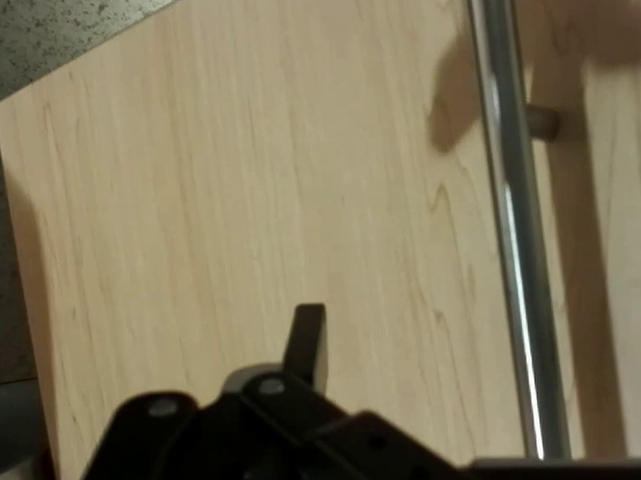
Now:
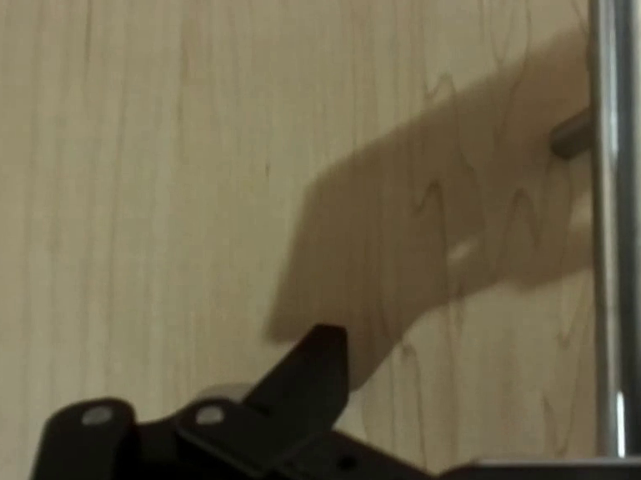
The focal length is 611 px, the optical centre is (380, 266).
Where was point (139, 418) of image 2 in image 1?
on the gripper
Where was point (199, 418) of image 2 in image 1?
on the gripper
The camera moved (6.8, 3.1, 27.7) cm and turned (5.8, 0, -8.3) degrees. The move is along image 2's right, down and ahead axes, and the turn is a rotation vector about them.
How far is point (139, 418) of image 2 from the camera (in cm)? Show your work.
Match in image 1: it moves with the camera, so can't triangulate
Depth by eye: about 10.4 cm
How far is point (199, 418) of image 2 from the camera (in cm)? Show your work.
Match in image 1: it moves with the camera, so can't triangulate
Depth by eye: about 10.4 cm
